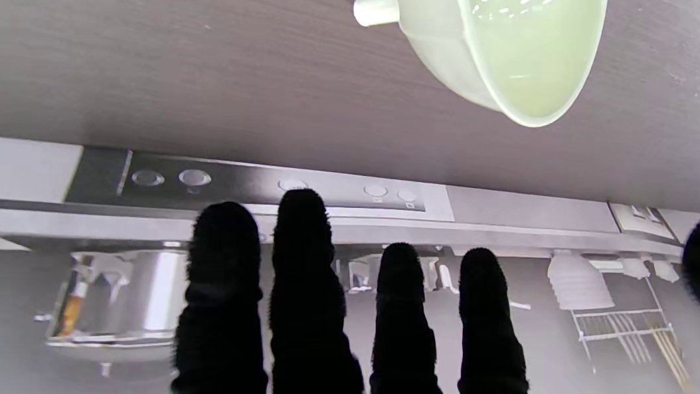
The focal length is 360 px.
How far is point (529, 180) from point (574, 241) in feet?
0.45

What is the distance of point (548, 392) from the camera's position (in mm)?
388

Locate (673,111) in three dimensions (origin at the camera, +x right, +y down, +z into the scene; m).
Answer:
(0.307, -0.082, 0.319)

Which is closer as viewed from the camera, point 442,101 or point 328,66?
point 328,66

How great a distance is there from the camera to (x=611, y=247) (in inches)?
21.06

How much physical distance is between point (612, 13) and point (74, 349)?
46.8cm

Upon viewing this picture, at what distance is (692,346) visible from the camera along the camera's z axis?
49.4cm

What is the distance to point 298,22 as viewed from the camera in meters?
0.23

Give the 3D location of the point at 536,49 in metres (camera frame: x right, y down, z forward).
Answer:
(0.090, -0.071, 0.169)

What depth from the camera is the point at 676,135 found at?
14.32 inches

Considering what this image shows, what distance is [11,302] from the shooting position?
317 mm

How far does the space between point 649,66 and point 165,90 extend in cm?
37.1

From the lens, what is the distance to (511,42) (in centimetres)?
17.2

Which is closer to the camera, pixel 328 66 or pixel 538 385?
pixel 328 66

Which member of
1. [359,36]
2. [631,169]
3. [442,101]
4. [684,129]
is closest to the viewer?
[359,36]

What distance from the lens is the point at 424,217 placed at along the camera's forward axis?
465mm

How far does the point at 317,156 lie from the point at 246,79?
134 millimetres

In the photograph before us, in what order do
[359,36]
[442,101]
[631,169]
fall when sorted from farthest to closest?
[631,169] → [442,101] → [359,36]

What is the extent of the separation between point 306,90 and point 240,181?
16.8 cm

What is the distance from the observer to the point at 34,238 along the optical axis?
34.2 cm

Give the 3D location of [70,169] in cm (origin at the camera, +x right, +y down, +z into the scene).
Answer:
(-27.2, -2.6, 37.6)

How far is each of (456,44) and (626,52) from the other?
217mm

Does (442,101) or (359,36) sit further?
(442,101)
